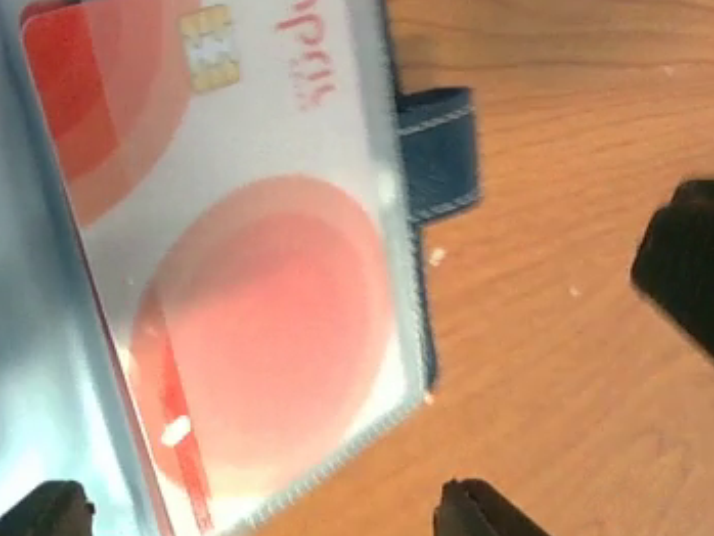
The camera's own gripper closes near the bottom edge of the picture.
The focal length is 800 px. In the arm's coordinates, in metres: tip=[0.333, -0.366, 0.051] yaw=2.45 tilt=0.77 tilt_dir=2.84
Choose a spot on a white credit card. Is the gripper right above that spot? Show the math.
White credit card: at (244, 213)
Going straight down, the gripper lands at: (120, 449)
Gap right in the picture: about 0.020 m
Gap up in the picture: about 0.034 m
Picture right, in the arm's axes = (cos(yaw), sin(yaw)) = (cos(2.45), sin(2.45)) = (-0.770, 0.638)
Picture up, in the arm's axes = (-sin(yaw), cos(yaw)) = (-0.638, -0.770)
Move = gap right * picture right + gap up * picture up = 0.020 * (-0.770, 0.638) + 0.034 * (-0.638, -0.770) = (-0.037, -0.013) m
New position = tip + move = (0.333, -0.366) + (-0.037, -0.013) = (0.296, -0.379) m
Distance to move = sqrt((-0.037)^2 + (-0.013)^2) = 0.039 m
Lined up (within 0.02 m)? 0.039 >= 0.02, so no
